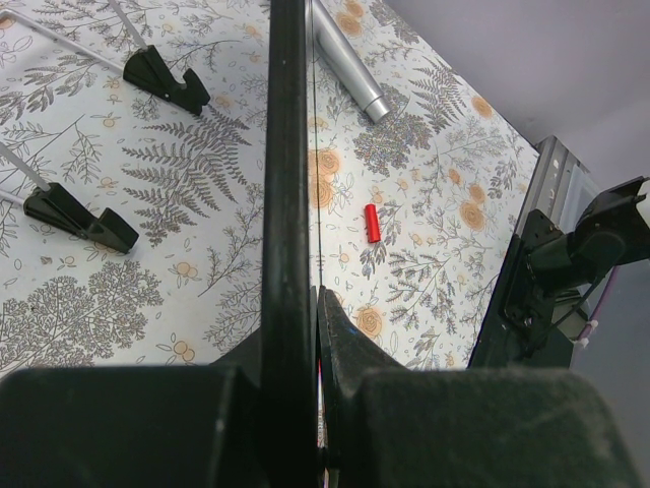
Which one is closer up, the spot at (x=131, y=363) or the spot at (x=542, y=222)? -> the spot at (x=131, y=363)
The spot at (x=304, y=135) — depth (centimetres)? -> around 7.1 centimetres
I'm wondering how far the spot at (x=386, y=57) is from the spot at (x=542, y=222). Answer in centimetres. -> around 31.4 centimetres
Judging by depth only, is the spot at (x=449, y=250) nearer to the viewer than the spot at (x=144, y=123)? Yes or no? -> no
Estimate how far from the lens the spot at (x=139, y=249) is. Answer in centimetres. -> around 30.0 centimetres
